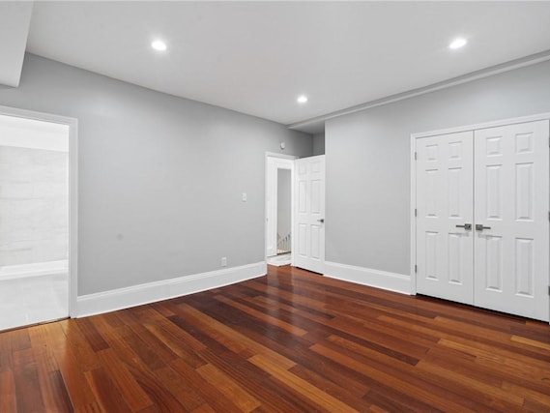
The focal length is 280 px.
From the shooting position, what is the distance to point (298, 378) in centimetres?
210

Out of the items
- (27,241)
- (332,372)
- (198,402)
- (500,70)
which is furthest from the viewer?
(27,241)

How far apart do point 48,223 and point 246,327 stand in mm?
4895

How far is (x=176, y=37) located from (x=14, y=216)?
16.0ft

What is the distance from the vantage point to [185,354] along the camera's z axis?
2.40m

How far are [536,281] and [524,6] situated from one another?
2646mm

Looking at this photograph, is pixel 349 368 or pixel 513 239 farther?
pixel 513 239

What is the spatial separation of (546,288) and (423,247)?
3.98ft

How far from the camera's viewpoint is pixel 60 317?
3.02m

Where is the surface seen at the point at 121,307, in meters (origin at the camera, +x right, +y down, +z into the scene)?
(-1.85, 1.21, 3.35)

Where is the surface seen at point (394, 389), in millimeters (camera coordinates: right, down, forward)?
(822, 1259, 2003)

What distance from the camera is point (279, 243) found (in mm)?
7243

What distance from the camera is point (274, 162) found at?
6641 millimetres

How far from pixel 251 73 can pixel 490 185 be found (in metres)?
3.07

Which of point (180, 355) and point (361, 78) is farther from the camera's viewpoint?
point (361, 78)

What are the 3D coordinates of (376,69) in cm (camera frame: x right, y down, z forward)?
(115, -156, 329)

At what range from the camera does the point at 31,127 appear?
5169 millimetres

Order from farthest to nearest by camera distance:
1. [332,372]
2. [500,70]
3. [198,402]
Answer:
[500,70] > [332,372] > [198,402]

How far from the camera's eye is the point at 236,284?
447 cm

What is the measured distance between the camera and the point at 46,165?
5.38 metres

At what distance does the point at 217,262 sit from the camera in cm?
437

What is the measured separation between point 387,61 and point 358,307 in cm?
282

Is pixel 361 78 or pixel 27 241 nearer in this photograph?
pixel 361 78
